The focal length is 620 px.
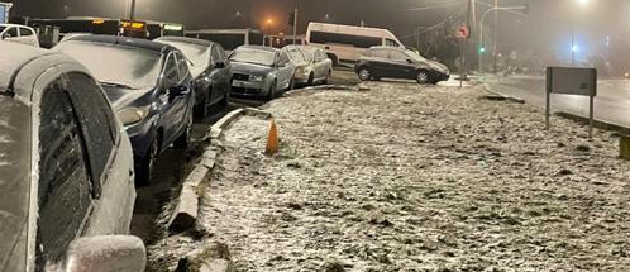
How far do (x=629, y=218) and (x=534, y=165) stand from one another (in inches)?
106

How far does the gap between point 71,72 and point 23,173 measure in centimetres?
104

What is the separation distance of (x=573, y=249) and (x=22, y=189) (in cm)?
422

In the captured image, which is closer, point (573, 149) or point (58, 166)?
point (58, 166)

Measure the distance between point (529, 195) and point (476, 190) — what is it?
560 mm

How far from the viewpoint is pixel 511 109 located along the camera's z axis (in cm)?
1579

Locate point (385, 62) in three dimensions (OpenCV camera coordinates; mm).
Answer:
(3243, -3388, 28455)

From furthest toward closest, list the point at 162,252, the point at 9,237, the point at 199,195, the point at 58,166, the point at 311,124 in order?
the point at 311,124 > the point at 199,195 > the point at 162,252 > the point at 58,166 > the point at 9,237

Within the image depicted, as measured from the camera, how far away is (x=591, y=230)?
531cm

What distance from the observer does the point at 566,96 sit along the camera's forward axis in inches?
962

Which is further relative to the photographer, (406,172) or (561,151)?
(561,151)

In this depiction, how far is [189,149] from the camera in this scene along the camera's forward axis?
8955 mm

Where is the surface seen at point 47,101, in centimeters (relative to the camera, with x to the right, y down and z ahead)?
(-97, -12, 225)

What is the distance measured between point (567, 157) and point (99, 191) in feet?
25.5

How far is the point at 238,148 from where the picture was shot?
8867 mm

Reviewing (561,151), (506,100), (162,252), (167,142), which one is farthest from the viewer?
(506,100)

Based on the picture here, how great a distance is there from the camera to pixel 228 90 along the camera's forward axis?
547 inches

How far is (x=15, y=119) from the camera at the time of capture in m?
1.96

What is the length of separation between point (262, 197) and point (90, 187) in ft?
12.4

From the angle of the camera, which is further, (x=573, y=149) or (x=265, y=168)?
(x=573, y=149)

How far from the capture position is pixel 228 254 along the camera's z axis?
4.47 metres

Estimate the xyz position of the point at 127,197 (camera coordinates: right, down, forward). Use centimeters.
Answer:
(-99, 33, 328)

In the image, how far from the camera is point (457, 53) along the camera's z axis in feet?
200
